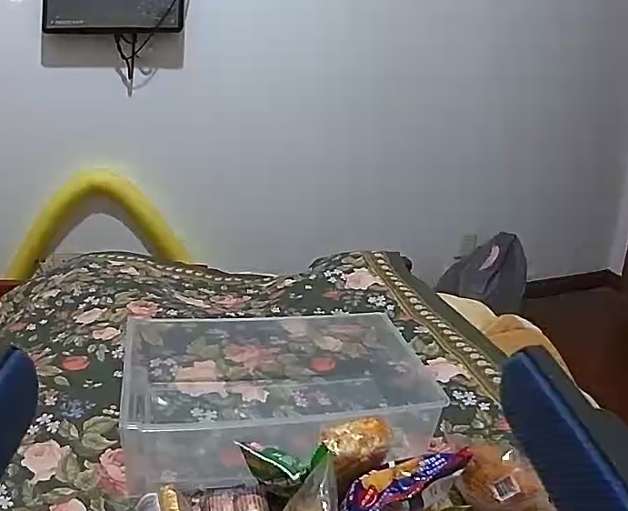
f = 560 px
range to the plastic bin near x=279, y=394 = 54.1 cm
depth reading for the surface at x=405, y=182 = 185.8 cm
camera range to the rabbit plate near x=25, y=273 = not visible
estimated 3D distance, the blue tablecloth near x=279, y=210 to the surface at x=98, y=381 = not in this picture
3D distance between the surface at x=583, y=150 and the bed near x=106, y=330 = 203.9 cm
